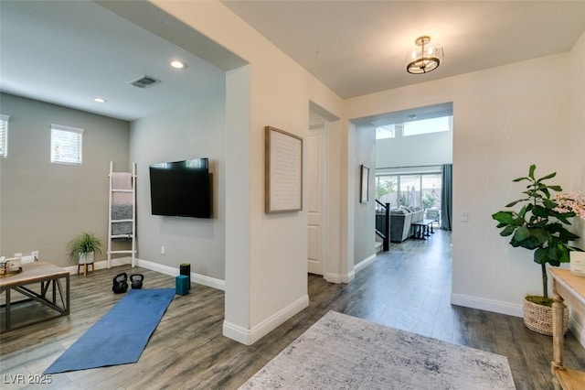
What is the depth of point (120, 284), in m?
3.619
